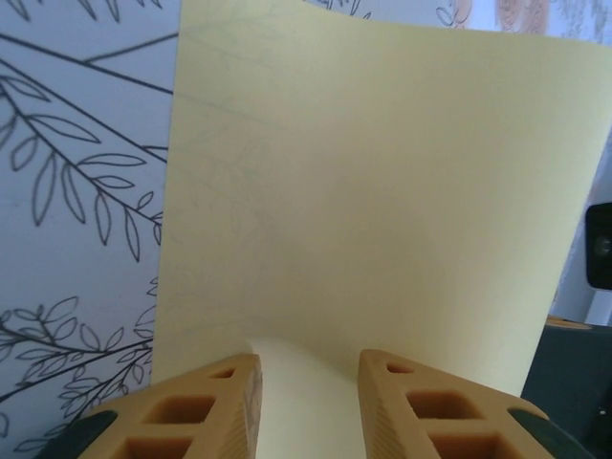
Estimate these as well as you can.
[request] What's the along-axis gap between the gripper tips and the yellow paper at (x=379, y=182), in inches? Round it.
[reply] 1
